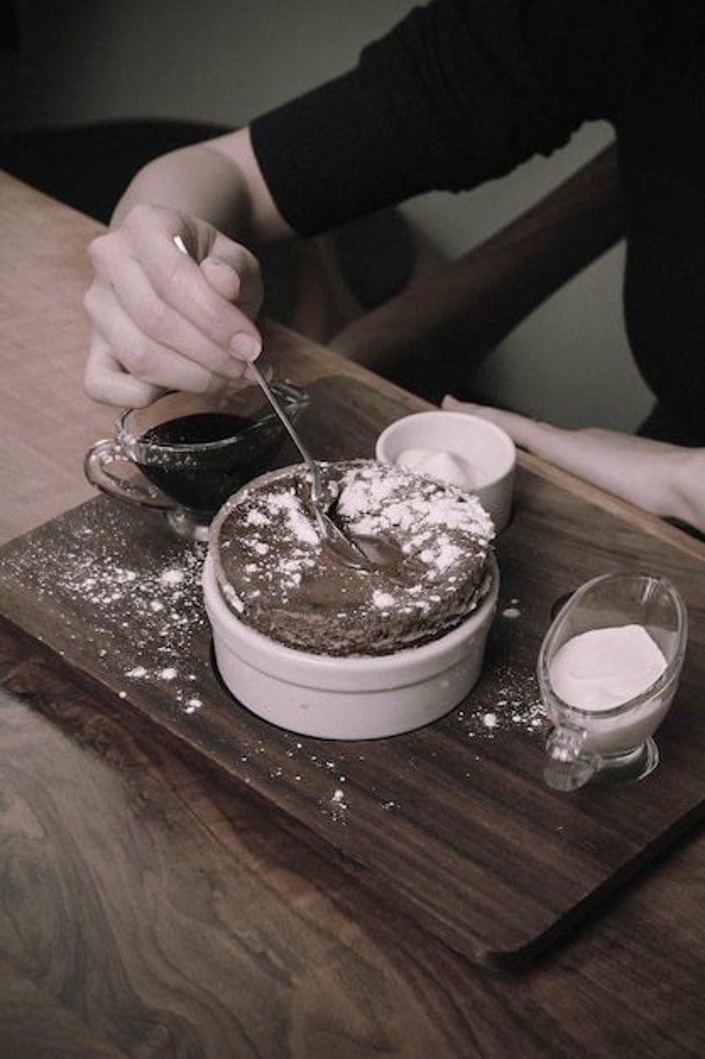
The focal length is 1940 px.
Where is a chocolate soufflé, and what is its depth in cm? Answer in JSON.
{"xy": [345, 592], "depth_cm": 64.9}
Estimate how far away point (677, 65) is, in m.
0.879
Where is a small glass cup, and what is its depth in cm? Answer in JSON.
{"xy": [191, 452], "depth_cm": 73.7}
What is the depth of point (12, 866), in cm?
62.7
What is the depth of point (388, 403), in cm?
83.9
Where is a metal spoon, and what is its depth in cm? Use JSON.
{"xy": [316, 489], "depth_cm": 70.2}
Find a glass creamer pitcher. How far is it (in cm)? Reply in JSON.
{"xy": [611, 704], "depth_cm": 63.3}
